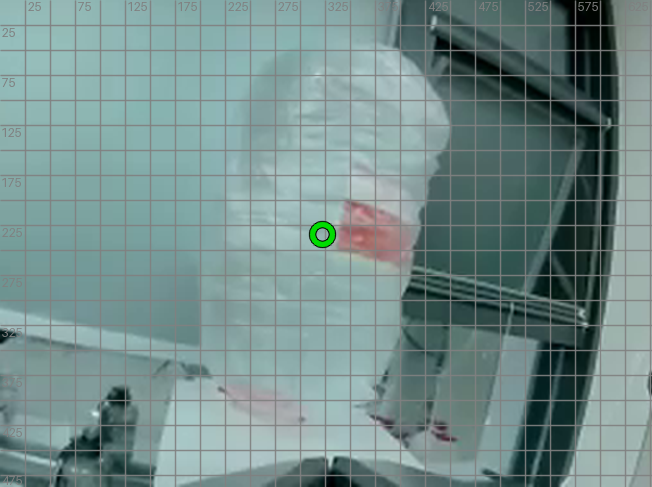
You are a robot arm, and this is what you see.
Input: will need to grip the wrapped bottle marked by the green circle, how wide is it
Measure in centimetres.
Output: 23.0 centimeters.
